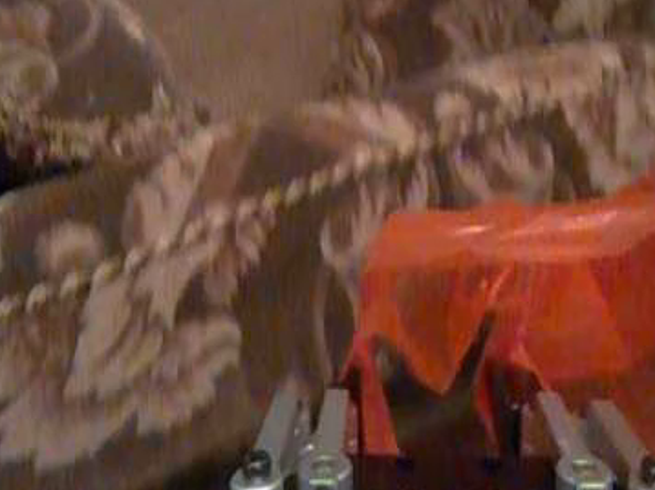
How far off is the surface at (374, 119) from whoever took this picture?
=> 62.0 centimeters.
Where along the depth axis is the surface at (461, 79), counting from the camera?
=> 68.1 centimeters.
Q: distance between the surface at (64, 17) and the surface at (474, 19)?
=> 90.3 centimeters.
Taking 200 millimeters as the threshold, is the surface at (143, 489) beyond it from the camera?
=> Yep.
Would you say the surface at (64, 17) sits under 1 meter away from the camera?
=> Yep.
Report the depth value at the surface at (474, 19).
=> 128.8 centimeters.
